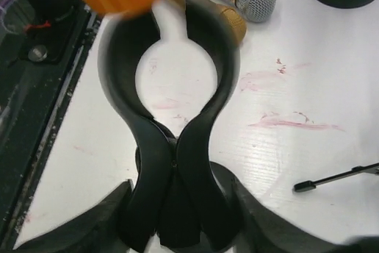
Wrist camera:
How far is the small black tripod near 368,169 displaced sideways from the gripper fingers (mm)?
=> 178 mm to the right
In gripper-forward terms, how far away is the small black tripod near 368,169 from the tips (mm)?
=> 85 mm
